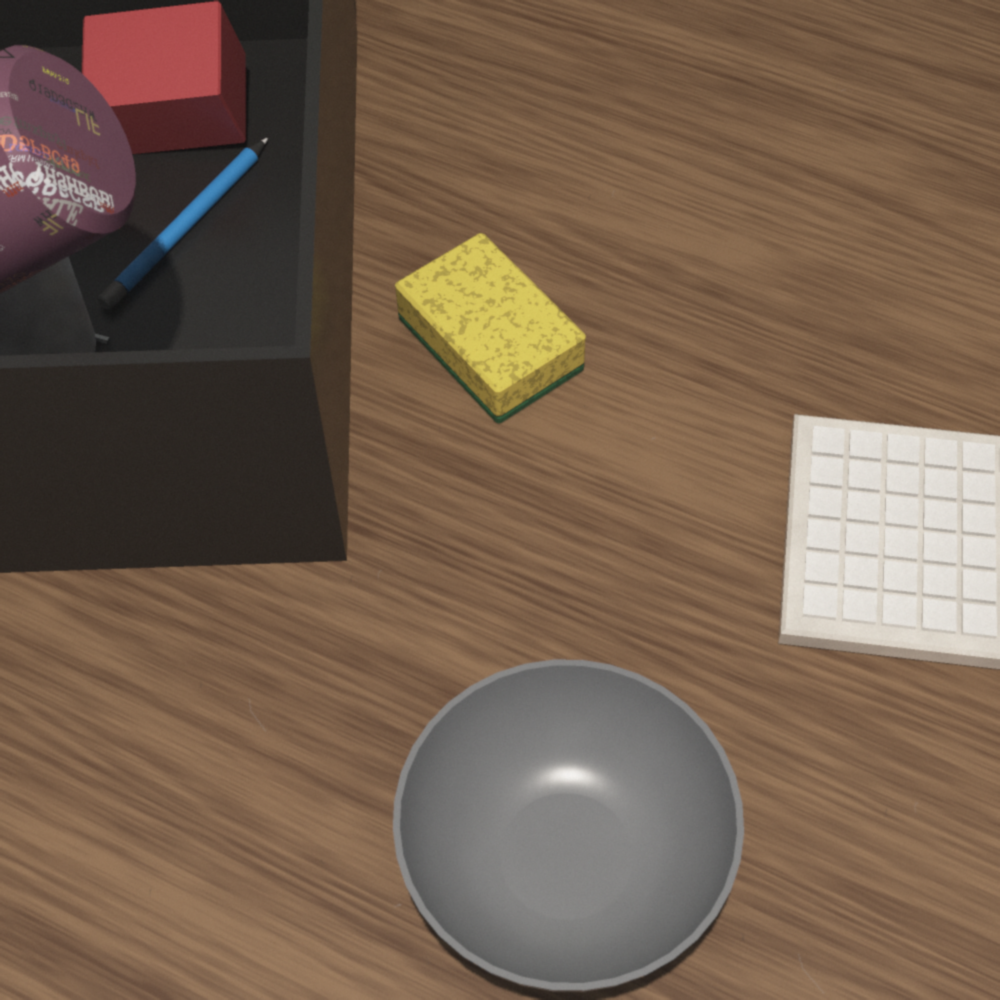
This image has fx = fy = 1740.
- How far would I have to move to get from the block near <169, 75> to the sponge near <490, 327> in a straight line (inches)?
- roughly 9.4 in
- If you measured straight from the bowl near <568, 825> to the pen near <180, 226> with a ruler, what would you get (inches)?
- roughly 16.3 in
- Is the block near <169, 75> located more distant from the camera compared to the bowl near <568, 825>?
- yes
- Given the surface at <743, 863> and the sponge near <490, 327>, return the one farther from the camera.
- the sponge near <490, 327>
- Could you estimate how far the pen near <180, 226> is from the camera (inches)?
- roughly 38.6 in
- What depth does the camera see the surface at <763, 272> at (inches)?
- roughly 38.2 in
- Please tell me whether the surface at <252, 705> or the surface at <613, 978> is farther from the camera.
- the surface at <252, 705>
